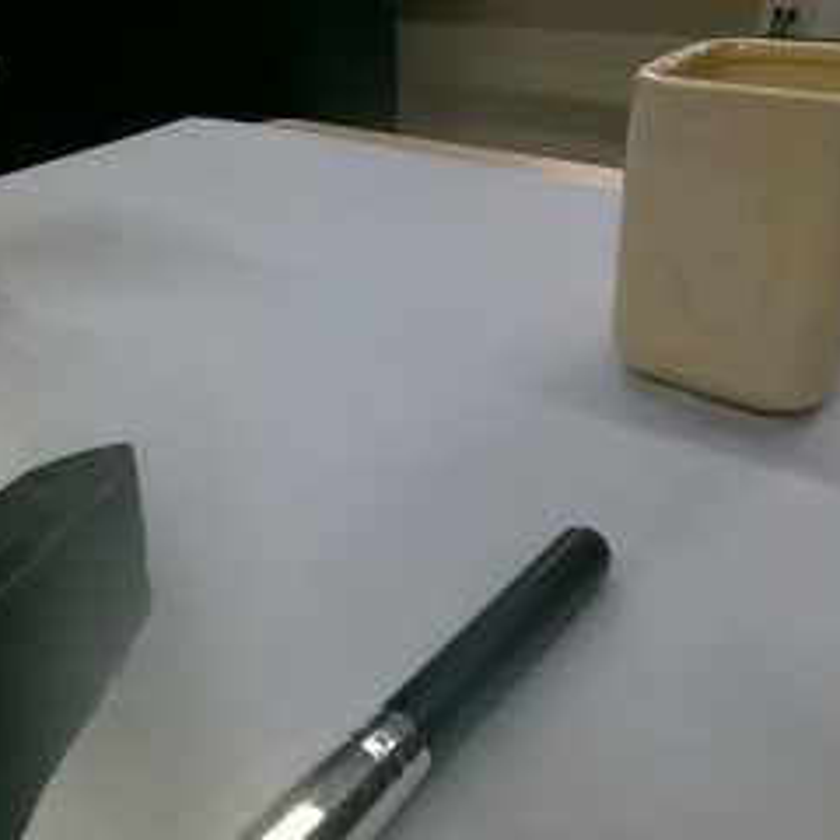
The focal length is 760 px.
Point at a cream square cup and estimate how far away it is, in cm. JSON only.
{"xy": [771, 218], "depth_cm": 22.9}
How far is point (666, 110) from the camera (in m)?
0.23
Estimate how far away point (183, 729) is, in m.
0.18
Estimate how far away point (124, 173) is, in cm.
54.6
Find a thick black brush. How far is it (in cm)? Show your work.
Location: (474, 666)
Edge pixels: (411, 678), (461, 731)
Size in pixels = √((461 − 411)² + (731 − 678)²) = 73 px
Real size ≈ 1.6 cm
Distance from the camera = focal length × real size / size in pixels = 760 × 1.6 / 73 = 16.7 cm
